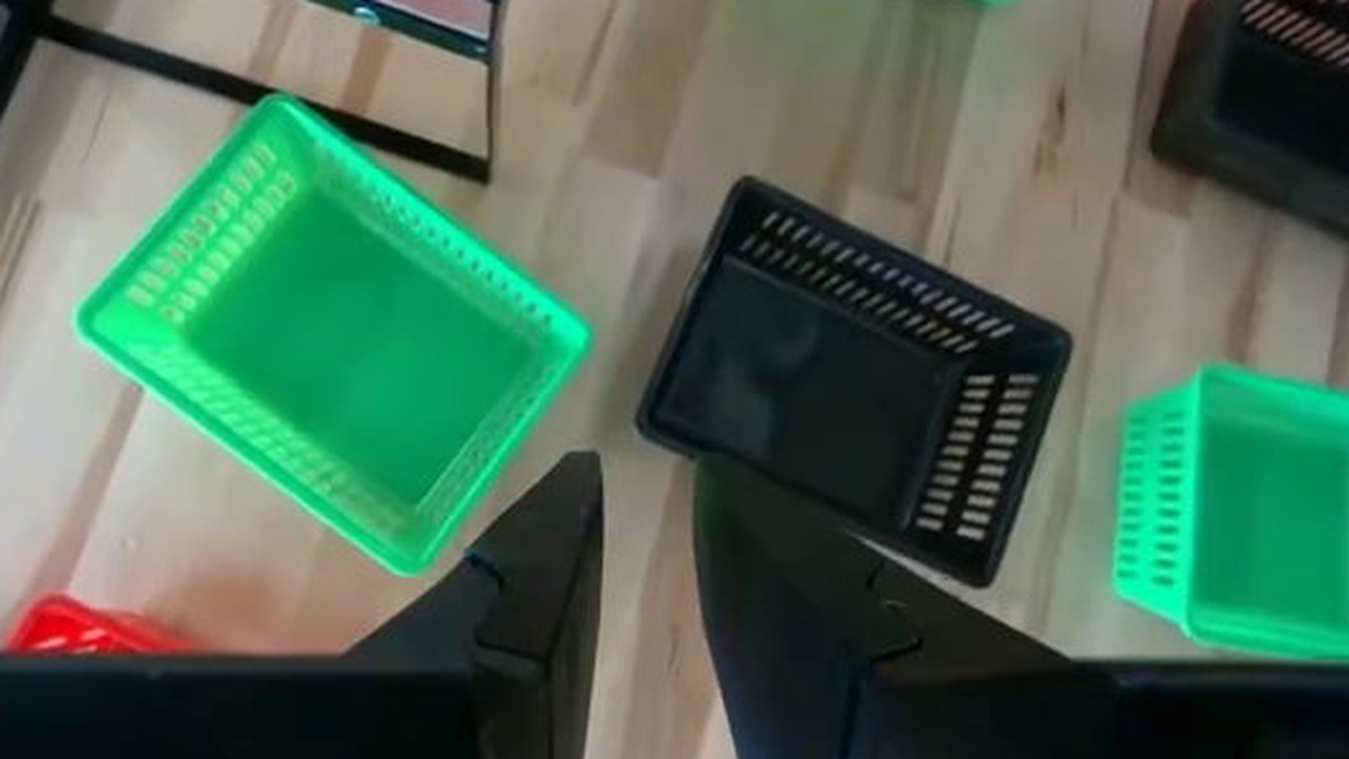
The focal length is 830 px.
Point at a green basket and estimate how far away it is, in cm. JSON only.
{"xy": [361, 351], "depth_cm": 35.2}
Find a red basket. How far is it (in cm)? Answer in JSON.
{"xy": [65, 627], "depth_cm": 31.6}
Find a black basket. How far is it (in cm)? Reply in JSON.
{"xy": [854, 371], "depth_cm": 38.2}
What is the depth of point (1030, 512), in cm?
38.5
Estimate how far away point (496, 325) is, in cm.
35.9
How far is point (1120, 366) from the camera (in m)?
0.401
